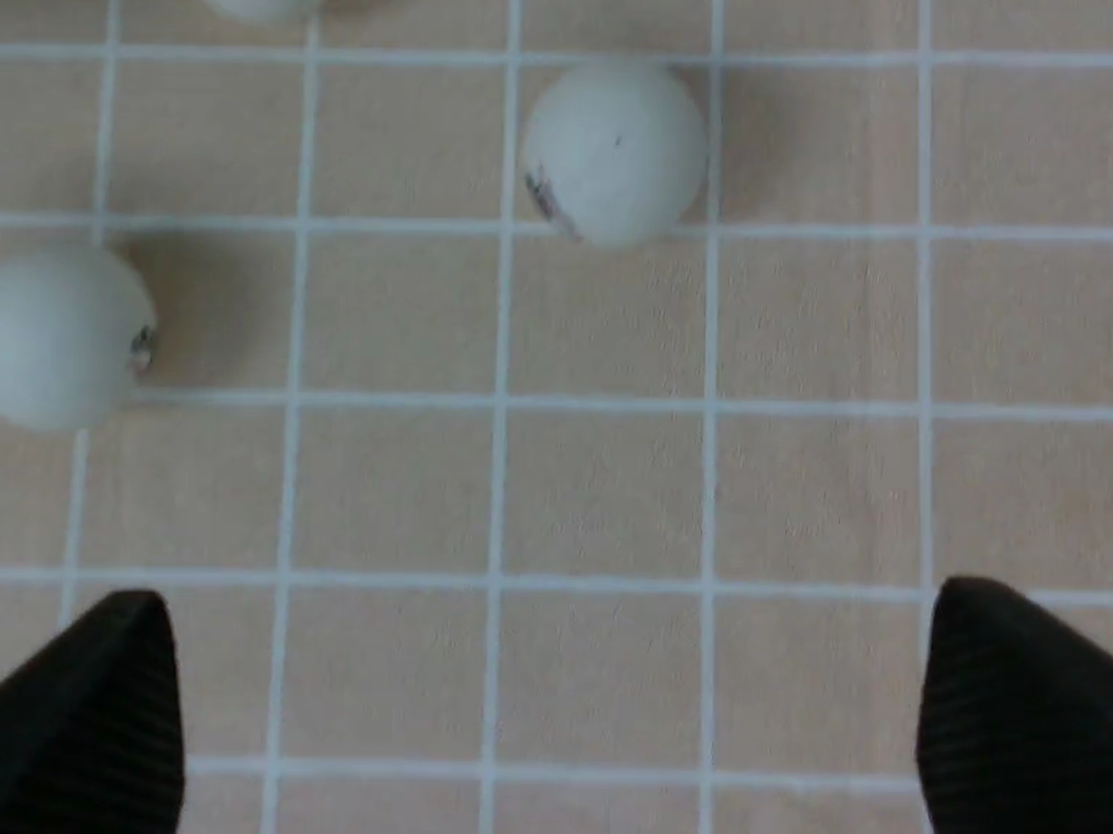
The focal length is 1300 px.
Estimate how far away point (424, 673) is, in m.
0.291
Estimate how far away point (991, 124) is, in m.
0.299
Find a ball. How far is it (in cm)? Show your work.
Location: (618, 139)
Edges: (608, 245), (623, 62)
Size in the image = sqrt((623 - 608)**2 + (245 - 62)**2) = 184 px
True size ~ 3.8 cm
Distance = focal length * true size / size in the image = 1300 * 3.8 / 184 = 26.8 cm
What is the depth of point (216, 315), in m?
0.300
